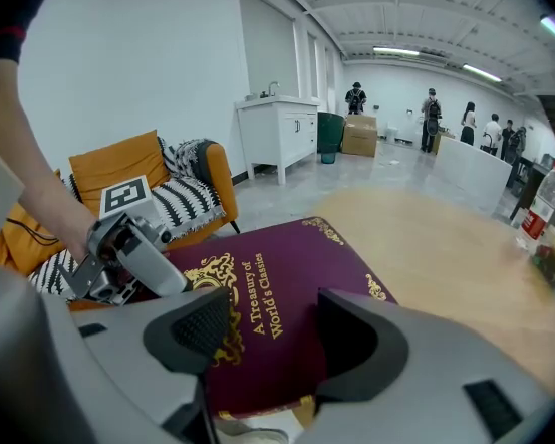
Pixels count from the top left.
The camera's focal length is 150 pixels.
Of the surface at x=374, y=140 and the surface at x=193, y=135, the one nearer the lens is the surface at x=193, y=135.
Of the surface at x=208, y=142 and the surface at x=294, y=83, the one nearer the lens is the surface at x=208, y=142.
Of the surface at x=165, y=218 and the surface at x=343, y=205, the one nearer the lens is the surface at x=165, y=218.
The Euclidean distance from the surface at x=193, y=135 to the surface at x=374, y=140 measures 253.1cm.
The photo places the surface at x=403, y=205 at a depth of 105.1cm.
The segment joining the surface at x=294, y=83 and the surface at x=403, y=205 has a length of 254.9cm.
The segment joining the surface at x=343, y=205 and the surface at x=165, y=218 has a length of 112.5cm.
